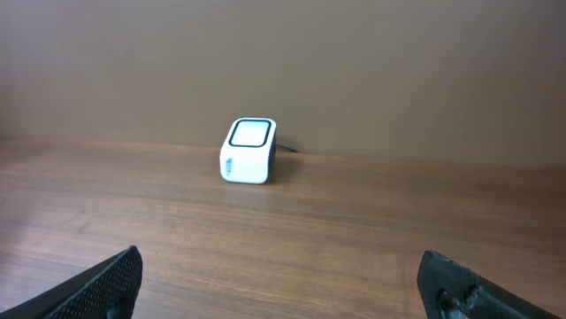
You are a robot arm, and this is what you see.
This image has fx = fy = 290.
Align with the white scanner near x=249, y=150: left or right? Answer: Left
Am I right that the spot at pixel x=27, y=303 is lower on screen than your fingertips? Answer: Yes
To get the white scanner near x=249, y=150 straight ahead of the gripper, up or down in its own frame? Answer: Down
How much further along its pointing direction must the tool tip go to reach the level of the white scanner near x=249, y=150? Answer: 15.8 inches
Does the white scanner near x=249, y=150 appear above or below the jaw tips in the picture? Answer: Above
